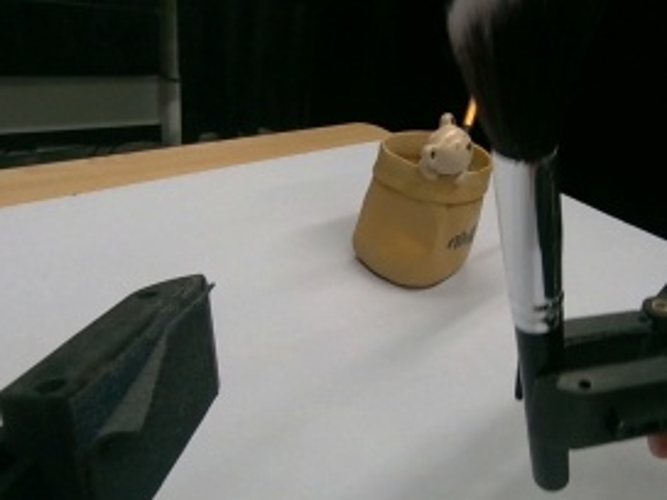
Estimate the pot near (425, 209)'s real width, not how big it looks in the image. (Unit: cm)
7.1 cm

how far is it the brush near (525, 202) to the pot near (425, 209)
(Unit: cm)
20.6 cm

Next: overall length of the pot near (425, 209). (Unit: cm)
10.5 cm

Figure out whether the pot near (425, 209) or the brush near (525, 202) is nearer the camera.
the brush

